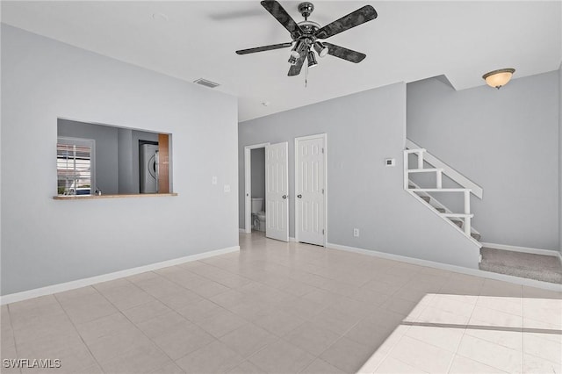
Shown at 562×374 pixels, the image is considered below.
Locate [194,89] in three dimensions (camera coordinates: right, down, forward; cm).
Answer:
(-131, -147, 432)

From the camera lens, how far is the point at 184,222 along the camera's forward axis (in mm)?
4203

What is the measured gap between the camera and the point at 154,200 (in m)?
3.89

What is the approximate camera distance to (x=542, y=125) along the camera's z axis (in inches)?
157

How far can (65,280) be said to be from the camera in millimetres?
3105

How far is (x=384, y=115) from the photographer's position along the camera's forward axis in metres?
4.47

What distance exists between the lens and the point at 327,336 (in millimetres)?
2195

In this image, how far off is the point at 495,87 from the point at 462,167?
1.26 metres

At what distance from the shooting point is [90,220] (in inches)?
129

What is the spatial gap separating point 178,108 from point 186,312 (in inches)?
112

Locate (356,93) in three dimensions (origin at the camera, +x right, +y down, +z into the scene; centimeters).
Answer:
(128, -157, 479)

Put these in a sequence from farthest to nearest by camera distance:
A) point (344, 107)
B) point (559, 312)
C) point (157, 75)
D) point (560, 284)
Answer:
point (344, 107), point (157, 75), point (560, 284), point (559, 312)

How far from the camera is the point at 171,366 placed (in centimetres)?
184

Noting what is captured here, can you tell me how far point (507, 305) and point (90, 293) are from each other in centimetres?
423

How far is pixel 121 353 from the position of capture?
1.98m

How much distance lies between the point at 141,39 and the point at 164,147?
5.63 feet

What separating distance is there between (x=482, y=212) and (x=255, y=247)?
3803mm

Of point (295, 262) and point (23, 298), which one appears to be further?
point (295, 262)

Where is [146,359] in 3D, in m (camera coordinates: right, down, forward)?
(-0.91, 1.16, 1.91)

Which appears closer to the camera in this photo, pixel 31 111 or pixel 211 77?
pixel 31 111

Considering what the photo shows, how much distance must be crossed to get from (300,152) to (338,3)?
3342 millimetres

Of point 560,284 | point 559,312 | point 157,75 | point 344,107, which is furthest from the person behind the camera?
point 344,107

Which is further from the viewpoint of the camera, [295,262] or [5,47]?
[295,262]
